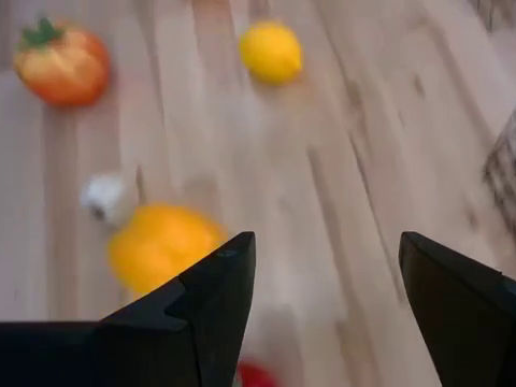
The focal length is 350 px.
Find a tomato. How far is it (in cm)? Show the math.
Location: (60, 58)
Opposite edges: (52, 104), (72, 24)
Size in pixels = sqrt((72 - 52)**2 + (104 - 24)**2) = 82 px
Physical size ~ 7.7 cm
Distance = focal length * physical size / size in pixels = 350 * 7.7 / 82 = 32.9 cm
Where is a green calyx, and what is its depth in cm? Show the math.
Location: (37, 38)
Opposite edges: (20, 44), (53, 26)
Size in pixels = sqrt((53 - 20)**2 + (44 - 26)**2) = 38 px
Physical size ~ 3.4 cm
Distance = focal length * physical size / size in pixels = 350 * 3.4 / 38 = 31.3 cm
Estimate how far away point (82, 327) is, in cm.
3.5
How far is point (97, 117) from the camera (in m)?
0.358
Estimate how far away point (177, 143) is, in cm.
34.4
